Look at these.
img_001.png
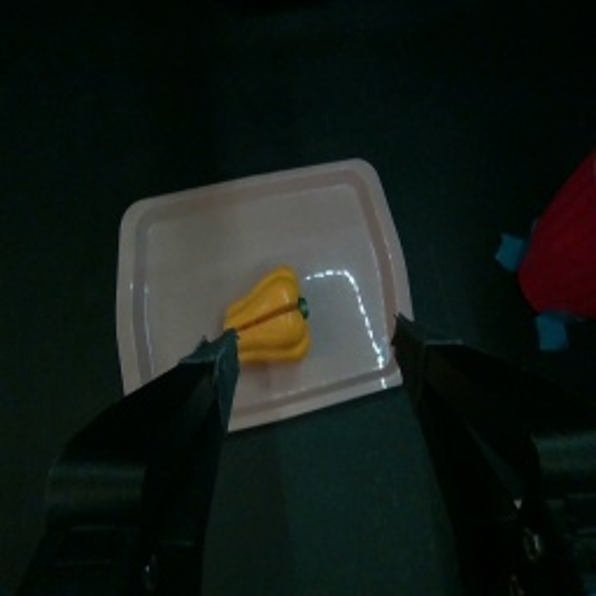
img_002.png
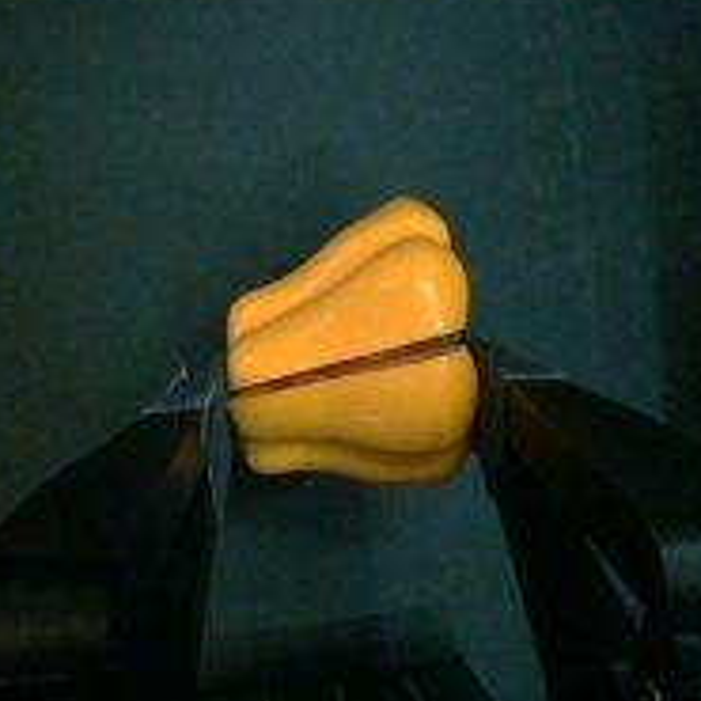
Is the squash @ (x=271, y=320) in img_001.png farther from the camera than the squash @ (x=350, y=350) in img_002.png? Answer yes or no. Yes
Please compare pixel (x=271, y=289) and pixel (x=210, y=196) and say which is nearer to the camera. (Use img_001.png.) pixel (x=271, y=289)
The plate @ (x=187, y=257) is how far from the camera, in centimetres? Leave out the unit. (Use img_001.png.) 29.3
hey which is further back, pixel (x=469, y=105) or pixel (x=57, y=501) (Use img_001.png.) pixel (x=469, y=105)
